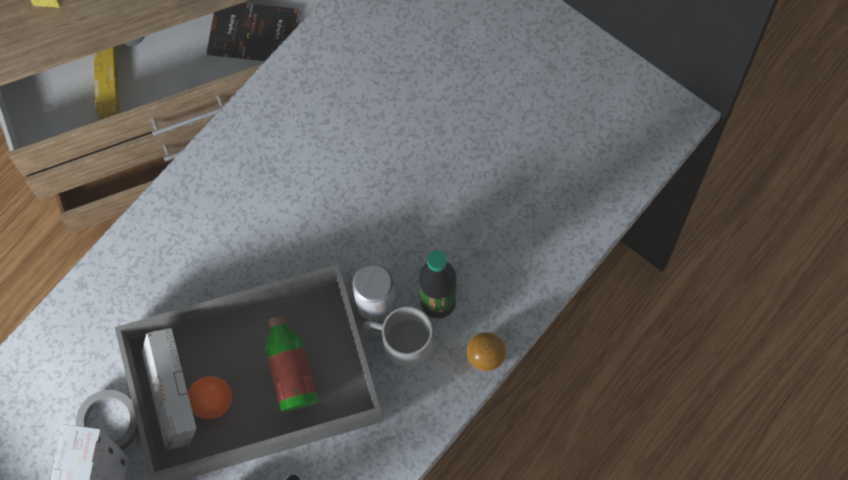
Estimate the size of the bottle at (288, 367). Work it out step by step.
True size ≈ 15.3 cm
Edge pixels: (275, 317), (300, 407)
Size in pixels = sqrt((300 - 275)^2 + (407 - 317)^2) = 93 px
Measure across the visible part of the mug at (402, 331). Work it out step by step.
True size ≈ 9.5 cm
Edge pixels: (388, 315), (426, 357)
Size in pixels = sqrt((426 - 388)^2 + (357 - 315)^2) = 57 px
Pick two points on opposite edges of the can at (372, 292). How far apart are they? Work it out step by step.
True size ≈ 6.3 cm
Edge pixels: (355, 295), (393, 290)
Size in pixels = sqrt((393 - 355)^2 + (295 - 290)^2) = 38 px
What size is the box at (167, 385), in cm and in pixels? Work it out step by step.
True size ≈ 19.2 cm
Edge pixels: (154, 331), (182, 446)
Size in pixels = sqrt((182 - 154)^2 + (446 - 331)^2) = 118 px
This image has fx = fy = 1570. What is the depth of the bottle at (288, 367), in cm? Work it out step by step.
Distance = focal length * true size / size in pixels = 1570 * 15.3 / 93 = 258.3 cm
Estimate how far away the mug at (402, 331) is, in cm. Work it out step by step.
Distance = focal length * true size / size in pixels = 1570 * 9.5 / 57 = 261.7 cm
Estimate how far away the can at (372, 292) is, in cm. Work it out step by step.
Distance = focal length * true size / size in pixels = 1570 * 6.3 / 38 = 260.3 cm
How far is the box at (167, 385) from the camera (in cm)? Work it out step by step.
Distance = focal length * true size / size in pixels = 1570 * 19.2 / 118 = 255.5 cm
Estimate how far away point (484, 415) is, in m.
3.489
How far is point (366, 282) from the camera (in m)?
2.532
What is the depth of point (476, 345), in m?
2.563
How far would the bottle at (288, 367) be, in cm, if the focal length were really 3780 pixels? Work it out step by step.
Distance = focal length * true size / size in pixels = 3780 * 15.3 / 93 = 621.9 cm
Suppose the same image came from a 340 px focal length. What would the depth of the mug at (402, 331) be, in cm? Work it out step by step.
Distance = focal length * true size / size in pixels = 340 * 9.5 / 57 = 56.7 cm
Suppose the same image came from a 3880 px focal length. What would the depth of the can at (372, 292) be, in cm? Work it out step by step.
Distance = focal length * true size / size in pixels = 3880 * 6.3 / 38 = 643.3 cm
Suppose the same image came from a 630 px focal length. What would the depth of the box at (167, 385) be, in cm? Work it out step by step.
Distance = focal length * true size / size in pixels = 630 * 19.2 / 118 = 102.5 cm
